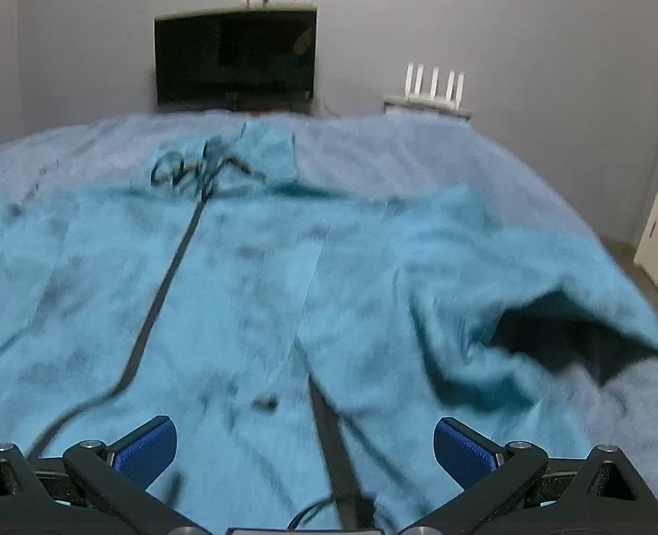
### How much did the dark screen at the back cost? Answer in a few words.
Can't tell from the photo

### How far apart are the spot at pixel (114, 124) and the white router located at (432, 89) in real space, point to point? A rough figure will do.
153 centimeters

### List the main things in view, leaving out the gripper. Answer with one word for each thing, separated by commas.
garment, bed, screen, router, wall

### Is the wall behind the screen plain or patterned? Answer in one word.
Plain

